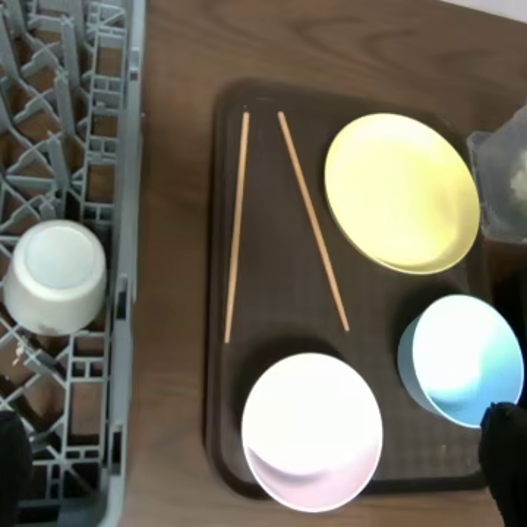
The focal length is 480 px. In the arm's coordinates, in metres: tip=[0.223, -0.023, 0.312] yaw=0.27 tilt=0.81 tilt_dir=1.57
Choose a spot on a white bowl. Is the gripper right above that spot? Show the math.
White bowl: pixel (54, 283)
Going straight down, the gripper lands at: (137, 423)
Offset right in the image: about -0.066 m
Offset up in the image: about 0.086 m
Image right, in the arm's axes = (cos(yaw), sin(yaw)) = (cos(0.27), sin(0.27)) = (0.964, 0.267)
Image up, in the arm's axes = (-sin(yaw), cos(yaw)) = (-0.267, 0.964)
Move = offset right * image right + offset up * image up = -0.066 * (0.964, 0.267) + 0.086 * (-0.267, 0.964) = (-0.087, 0.065) m
Goal = tip + move = (0.223, -0.023) + (-0.087, 0.065) = (0.136, 0.042) m
Distance to move = sqrt((-0.087)^2 + 0.065^2) = 0.109 m
Lined up (within 0.02 m)? 0.109 >= 0.02, so no
